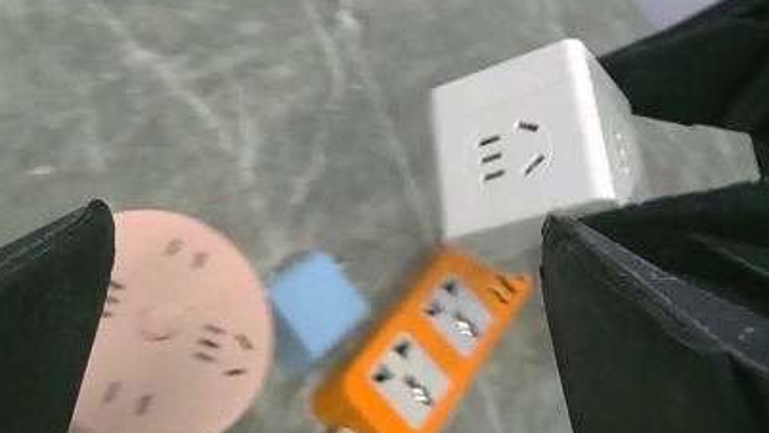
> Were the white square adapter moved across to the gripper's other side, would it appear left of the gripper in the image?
yes
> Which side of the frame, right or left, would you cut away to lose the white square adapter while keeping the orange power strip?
right
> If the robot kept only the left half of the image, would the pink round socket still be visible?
yes
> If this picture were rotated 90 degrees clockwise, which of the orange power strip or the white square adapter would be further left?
the orange power strip
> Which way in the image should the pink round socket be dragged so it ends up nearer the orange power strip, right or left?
right
